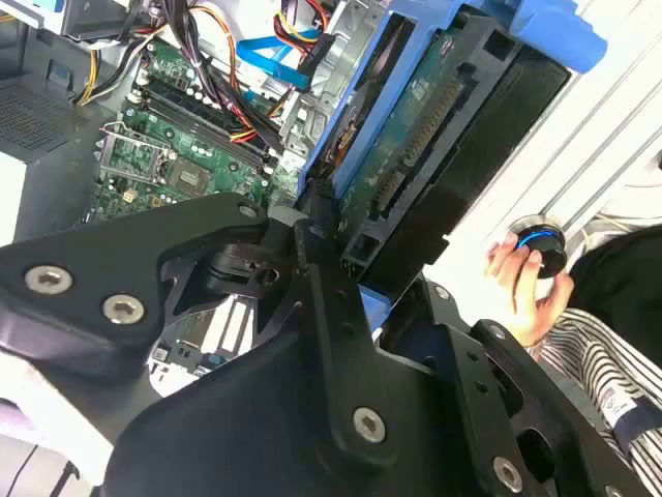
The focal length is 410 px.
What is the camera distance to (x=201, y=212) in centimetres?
9.8

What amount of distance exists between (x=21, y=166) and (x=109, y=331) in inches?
13.24

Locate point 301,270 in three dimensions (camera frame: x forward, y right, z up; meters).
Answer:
(0.099, -0.007, -0.006)

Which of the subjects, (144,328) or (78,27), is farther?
(78,27)

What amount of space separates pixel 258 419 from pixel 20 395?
0.037 meters

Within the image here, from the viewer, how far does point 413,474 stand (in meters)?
0.064

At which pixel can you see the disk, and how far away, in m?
(414,144), 0.099 m

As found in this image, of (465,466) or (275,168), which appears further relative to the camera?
(275,168)

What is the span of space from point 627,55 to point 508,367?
0.452 metres

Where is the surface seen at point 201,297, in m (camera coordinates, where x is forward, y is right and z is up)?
(0.107, -0.033, -0.013)

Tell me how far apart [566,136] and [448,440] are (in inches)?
18.67

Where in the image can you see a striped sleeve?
(596, 363)

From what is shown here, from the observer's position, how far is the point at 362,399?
0.213ft

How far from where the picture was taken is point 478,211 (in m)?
0.501

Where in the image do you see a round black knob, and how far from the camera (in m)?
(540, 243), 0.474 m

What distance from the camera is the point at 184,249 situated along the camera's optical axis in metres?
0.086

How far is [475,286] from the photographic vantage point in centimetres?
55.8

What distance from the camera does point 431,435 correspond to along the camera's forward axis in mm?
73

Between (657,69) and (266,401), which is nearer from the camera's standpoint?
(266,401)

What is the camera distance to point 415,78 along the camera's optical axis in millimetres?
110
